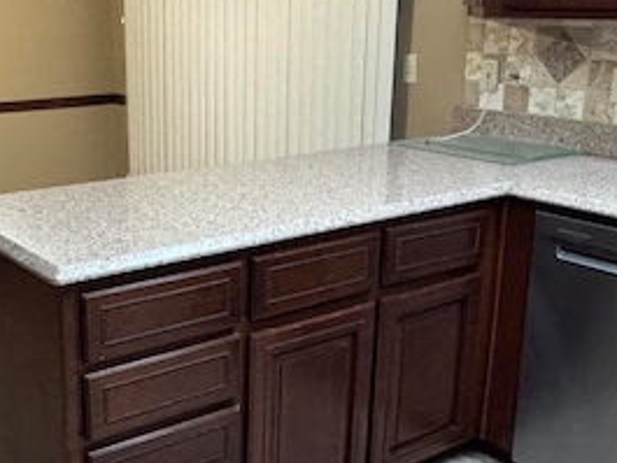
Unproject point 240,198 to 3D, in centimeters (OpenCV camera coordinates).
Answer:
(-18, -8, 219)

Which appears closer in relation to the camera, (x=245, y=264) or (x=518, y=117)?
(x=245, y=264)

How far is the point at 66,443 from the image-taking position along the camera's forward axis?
1.72m

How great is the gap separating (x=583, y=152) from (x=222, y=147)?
75.6 inches

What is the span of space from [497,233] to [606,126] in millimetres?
656

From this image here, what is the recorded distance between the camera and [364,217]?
2124 millimetres

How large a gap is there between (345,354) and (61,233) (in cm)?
82

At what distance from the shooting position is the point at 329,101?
371cm

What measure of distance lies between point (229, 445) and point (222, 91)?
256 cm

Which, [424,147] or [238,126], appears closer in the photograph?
[424,147]

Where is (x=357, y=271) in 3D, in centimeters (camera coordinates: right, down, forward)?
(11, 10, 218)

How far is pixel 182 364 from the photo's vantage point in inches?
73.6

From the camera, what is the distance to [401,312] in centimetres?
234

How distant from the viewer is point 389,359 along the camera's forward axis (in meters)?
2.35

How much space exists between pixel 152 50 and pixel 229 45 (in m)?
0.70

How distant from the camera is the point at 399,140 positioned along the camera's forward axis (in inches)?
132

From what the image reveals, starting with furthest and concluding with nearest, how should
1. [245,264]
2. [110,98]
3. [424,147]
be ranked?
[110,98] > [424,147] > [245,264]

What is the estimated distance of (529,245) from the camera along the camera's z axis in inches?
96.9

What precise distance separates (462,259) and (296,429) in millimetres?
683

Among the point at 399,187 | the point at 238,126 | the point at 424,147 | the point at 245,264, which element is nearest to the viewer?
the point at 245,264

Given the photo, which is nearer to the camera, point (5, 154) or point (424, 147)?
point (424, 147)

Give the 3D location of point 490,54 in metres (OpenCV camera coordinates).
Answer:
(0.63, -0.63, 3.17)

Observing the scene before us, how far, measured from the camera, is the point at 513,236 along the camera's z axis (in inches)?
98.3
